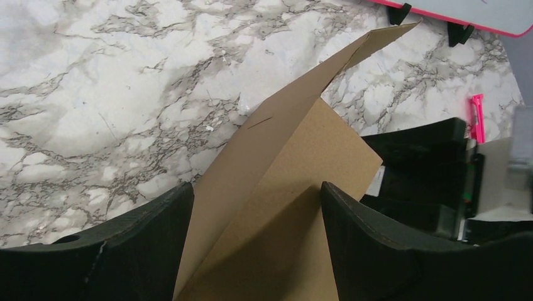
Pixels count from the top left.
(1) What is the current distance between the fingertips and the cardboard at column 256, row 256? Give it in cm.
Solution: about 3.5 centimetres
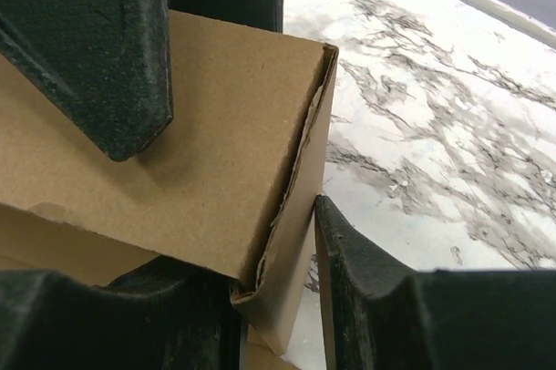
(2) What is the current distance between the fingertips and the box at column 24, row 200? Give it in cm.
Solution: about 8.9 centimetres
